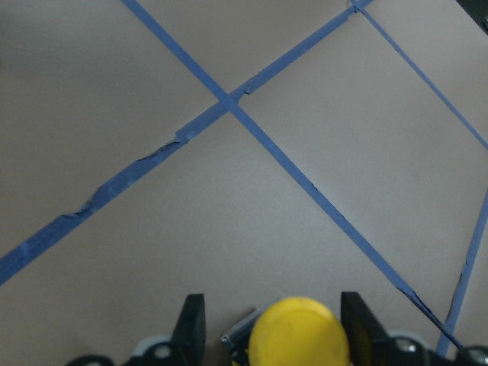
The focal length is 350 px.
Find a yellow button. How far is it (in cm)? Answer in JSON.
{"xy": [297, 333], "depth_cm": 13.1}
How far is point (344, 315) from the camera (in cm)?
14.0
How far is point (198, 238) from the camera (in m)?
0.21
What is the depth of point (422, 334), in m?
0.26
